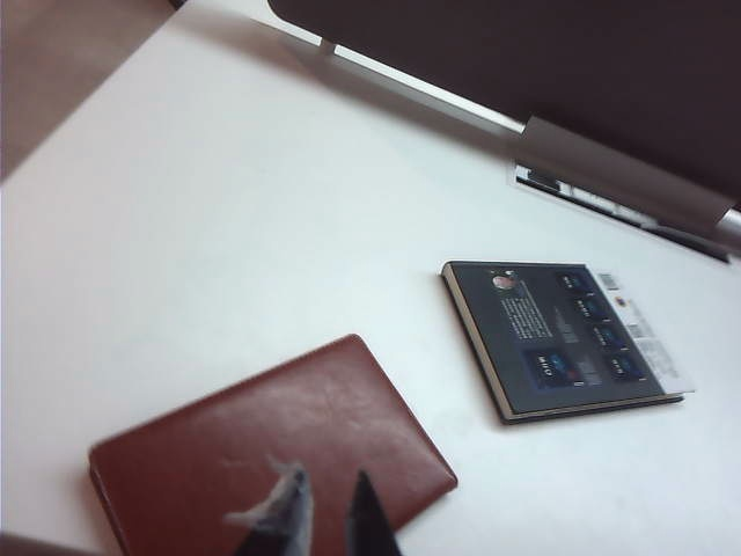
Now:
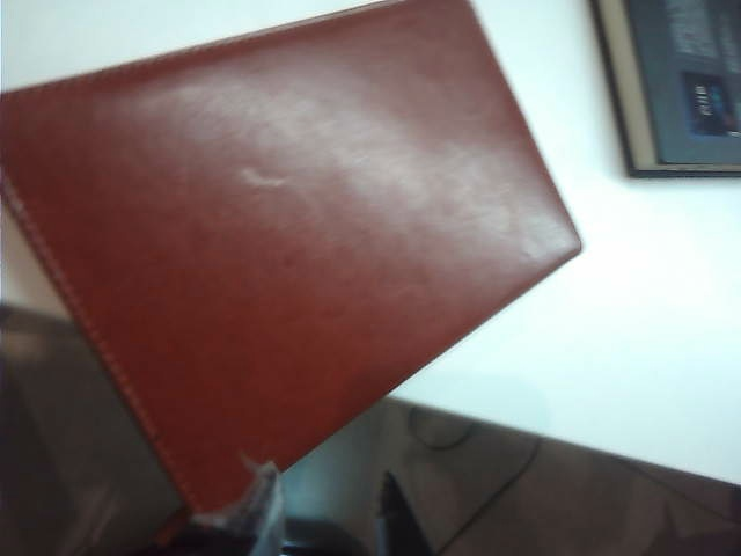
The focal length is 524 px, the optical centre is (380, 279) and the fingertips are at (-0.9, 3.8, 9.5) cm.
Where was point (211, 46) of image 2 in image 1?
[210, 395]
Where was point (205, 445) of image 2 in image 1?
out of view
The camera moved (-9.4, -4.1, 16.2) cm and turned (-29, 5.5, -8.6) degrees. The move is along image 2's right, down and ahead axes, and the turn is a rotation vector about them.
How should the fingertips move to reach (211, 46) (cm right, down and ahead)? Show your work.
Same point in image 1: (210, 395)
Lens distortion: small
With the camera's turn undone = (210, 395) rotated by (29, -5.5, 8.6) degrees = (150, 90)
Shift in x = 150 − 211 = -61 px
Pixels from centre = 150 − 380 = -230 px
Depth = (focal length × move right − pixels from centre × move ahead) ÷ shift = (524 × (-9.4) − (-230) × 16.2) ÷ (-61) = (-4925.6 − (-3726)) ÷ (-61) = -1199.6 ÷ (-61) = 19.7 cm
Right of the camera = (x − centre x) × depth ÷ focal length = (211 − 380) × 19.7 ÷ 524 = -6.4 cm
Down from the camera = (y − centre y) × depth ÷ focal length = (46 − 279) × 19.7 ÷ 524 = -8.8 cm
From the fingertips = (right, down, depth) − fingertips = (-6.4, -8.8, 19.7) − (-0.9, 3.8, 9.5) = (-5.5, -12.6, 10.2) cm
Would the fingertips close on that exact spot? no
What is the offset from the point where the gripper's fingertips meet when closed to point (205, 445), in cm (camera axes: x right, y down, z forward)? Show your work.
Same point in image 1: out of view, so can't triangulate
Depth by eye ≈ 17.0 cm
Right of the camera = (x − centre x) × depth ÷ focal length = (205 − 380) × 17.0 ÷ 524 = -5.7 cm
Down from the camera = (y − centre y) × depth ÷ focal length = (445 − 279) × 17.0 ÷ 524 = 5.4 cm
From the fingertips = (right, down, depth) − fingertips = (-5.7, 5.4, 17.0) − (-0.9, 3.8, 9.5) = (-4.8, 1.6, 7.5) cm
Would the fingertips close on that exact spot? no
